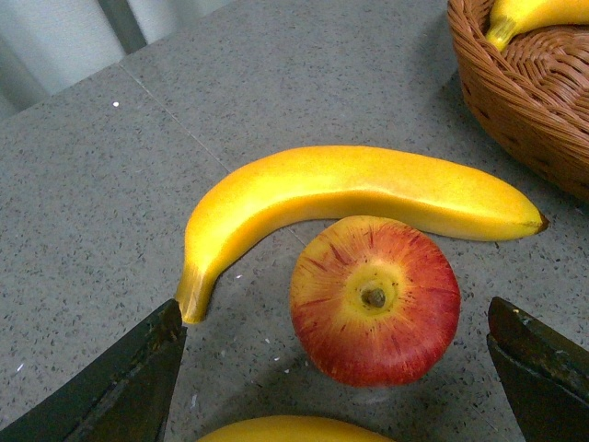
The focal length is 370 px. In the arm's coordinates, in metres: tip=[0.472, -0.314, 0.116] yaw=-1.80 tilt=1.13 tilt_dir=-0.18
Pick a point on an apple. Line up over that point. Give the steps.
Apple: at (375, 300)
Going straight down, the gripper lands at: (326, 339)
Gap right in the image ≈ 0.018 m
Gap up in the image ≈ 0.012 m
Image right, in the arm's axes = (cos(yaw), sin(yaw)) = (cos(-1.80), sin(-1.80)) = (-0.227, -0.974)
Image up, in the arm's axes = (-sin(yaw), cos(yaw)) = (0.974, -0.227)
Move = gap right × image right + gap up × image up = 0.018 × (-0.227, -0.974) + 0.012 × (0.974, -0.227) = (0.008, -0.020) m
Target = tip + move = (0.472, -0.314) + (0.008, -0.020) = (0.480, -0.334) m
Length of the move = √(0.008² + (-0.020)²) = 0.022 m
Lined up already (within 0.02 m)? 0.022 ≥ 0.02, so no
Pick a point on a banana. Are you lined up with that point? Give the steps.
Banana: at (359, 188)
Going straight down, the gripper lands at: (326, 339)
Gap right in the image ≈ 0.020 m
Gap up in the image ≈ 0.081 m
Image right, in the arm's axes = (cos(yaw), sin(yaw)) = (cos(-1.80), sin(-1.80)) = (-0.227, -0.974)
Image up, in the arm's axes = (-sin(yaw), cos(yaw)) = (0.974, -0.227)
Move = gap right × image right + gap up × image up = 0.020 × (-0.227, -0.974) + 0.081 × (0.974, -0.227) = (0.074, -0.038) m
Target = tip + move = (0.472, -0.314) + (0.074, -0.038) = (0.546, -0.352) m
Length of the move = √(0.074² + (-0.038)²) = 0.083 m
Lined up (within 0.02 m)? 0.083 ≥ 0.02, so no
